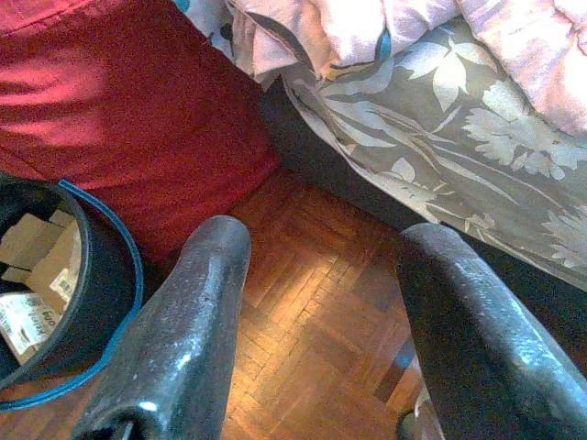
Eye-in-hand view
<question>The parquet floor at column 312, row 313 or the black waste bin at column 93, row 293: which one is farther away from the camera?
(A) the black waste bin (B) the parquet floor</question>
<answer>B</answer>
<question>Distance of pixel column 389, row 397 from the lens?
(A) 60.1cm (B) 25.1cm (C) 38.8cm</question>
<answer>A</answer>
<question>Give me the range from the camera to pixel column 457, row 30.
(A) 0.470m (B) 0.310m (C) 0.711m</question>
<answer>B</answer>
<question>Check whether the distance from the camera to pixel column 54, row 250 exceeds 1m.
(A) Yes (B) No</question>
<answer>B</answer>
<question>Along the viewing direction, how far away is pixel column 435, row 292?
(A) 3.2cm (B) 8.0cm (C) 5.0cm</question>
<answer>B</answer>
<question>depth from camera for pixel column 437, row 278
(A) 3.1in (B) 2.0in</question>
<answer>A</answer>
